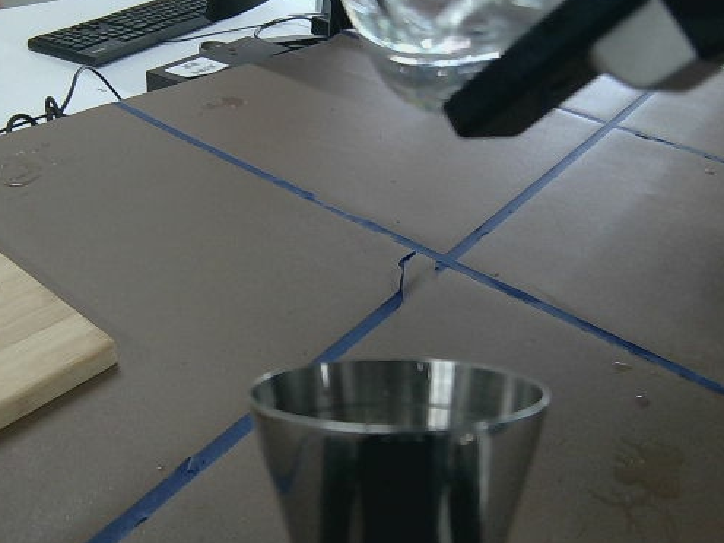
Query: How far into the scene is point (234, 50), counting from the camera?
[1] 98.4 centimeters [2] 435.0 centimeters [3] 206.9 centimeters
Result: 1
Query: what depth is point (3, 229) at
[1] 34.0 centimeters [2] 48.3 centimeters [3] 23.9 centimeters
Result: 2
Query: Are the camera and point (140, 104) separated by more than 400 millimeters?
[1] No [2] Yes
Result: 2
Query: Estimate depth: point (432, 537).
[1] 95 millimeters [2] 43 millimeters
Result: 1
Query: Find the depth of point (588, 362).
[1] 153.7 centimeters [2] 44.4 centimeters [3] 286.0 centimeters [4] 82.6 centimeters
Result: 2
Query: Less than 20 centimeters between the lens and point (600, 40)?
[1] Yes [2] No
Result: 1
